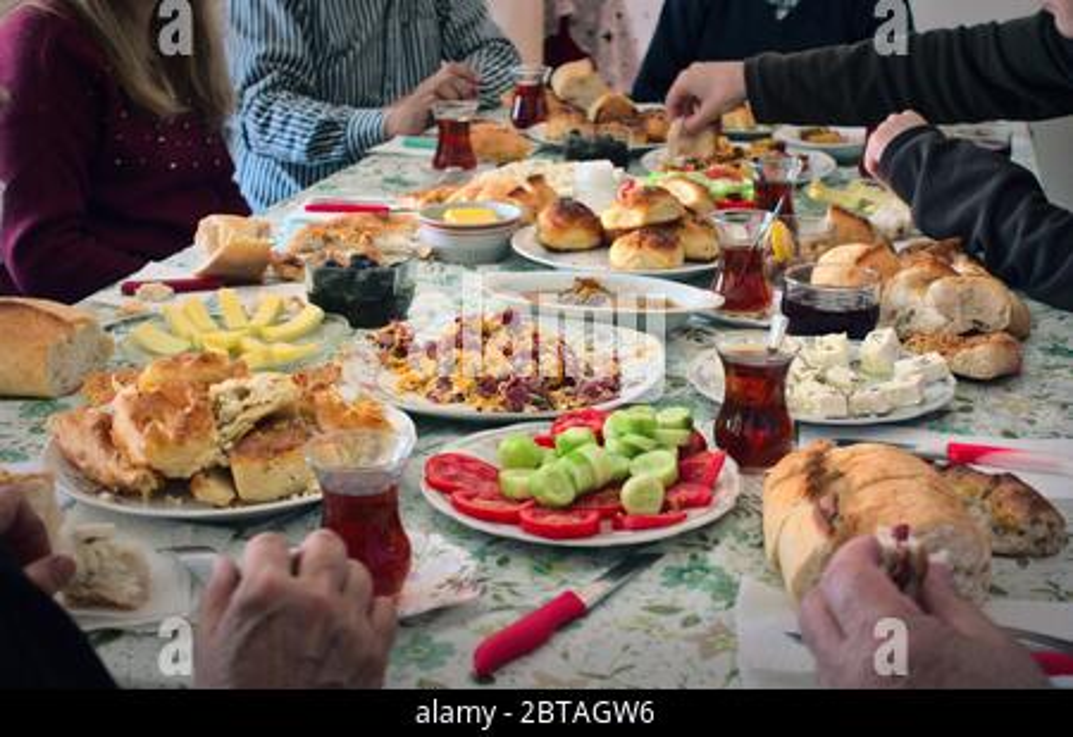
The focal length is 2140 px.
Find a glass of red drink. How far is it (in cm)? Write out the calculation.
Location: (368, 497)
Endpoints: (354, 430), (385, 595)
Apparent span = sqrt((385 - 354)^2 + (595 - 430)^2) = 168 px
Physical span ≈ 9.9 cm
Depth = focal length * physical span / apparent span = 2140 * 9.9 / 168 = 126.1 cm
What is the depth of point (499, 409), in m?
1.53
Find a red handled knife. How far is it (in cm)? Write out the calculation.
Location: (556, 616)
Endpoints: (473, 669), (661, 554)
Apparent span = sqrt((661 - 473)^2 + (669 - 554)^2) = 220 px
Physical span ≈ 12.5 cm
Depth = focal length * physical span / apparent span = 2140 * 12.5 / 220 = 121.6 cm
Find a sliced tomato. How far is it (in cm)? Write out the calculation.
Location: (561, 523)
Endpoints: (523, 521), (599, 525)
Apparent span = sqrt((599 - 523)^2 + (525 - 521)^2) = 76 px
Physical span ≈ 4.7 cm
Depth = focal length * physical span / apparent span = 2140 * 4.7 / 76 = 132.3 cm
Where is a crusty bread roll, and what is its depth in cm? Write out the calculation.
Location: (864, 506)
Endpoints: (764, 499), (985, 537)
Apparent span = sqrt((985 - 764)^2 + (537 - 499)^2) = 224 px
Physical span ≈ 13.3 cm
Depth = focal length * physical span / apparent span = 2140 * 13.3 / 224 = 127.1 cm
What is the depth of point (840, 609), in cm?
115.3
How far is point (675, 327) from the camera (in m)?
1.76
